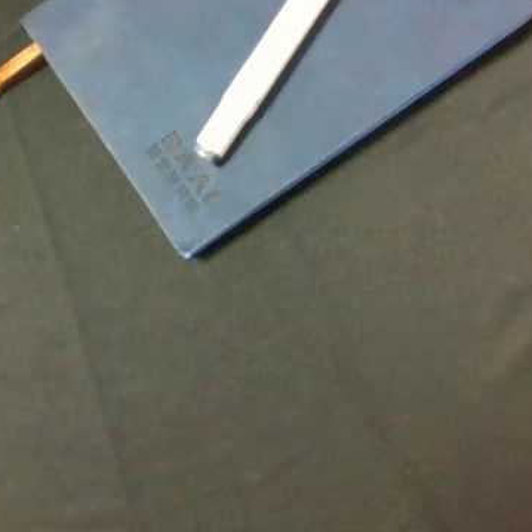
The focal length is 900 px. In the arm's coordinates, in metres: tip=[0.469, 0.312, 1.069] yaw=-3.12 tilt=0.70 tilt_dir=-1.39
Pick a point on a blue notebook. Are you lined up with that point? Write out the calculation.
Blue notebook: at (151, 31)
Where the gripper would land, going straight down: (276, 454)
Error right in the image ~ -0.052 m
Error up in the image ~ 0.202 m
Image right, in the arm's axes = (cos(yaw), sin(yaw)) = (cos(-3.12), sin(-3.12)) = (-1.000, -0.022)
Image up, in the arm's axes = (-sin(yaw), cos(yaw)) = (0.022, -1.000)
Move = error right * image right + error up * image up = -0.052 * (-1.000, -0.022) + 0.202 * (0.022, -1.000) = (0.056, -0.201) m
Target = tip + move = (0.469, 0.312) + (0.056, -0.201) = (0.525, 0.111) m
Length of the move = sqrt(0.056**2 + (-0.201)**2) = 0.209 m
Lined up (within 0.02 m)? 0.209 >= 0.02, so no
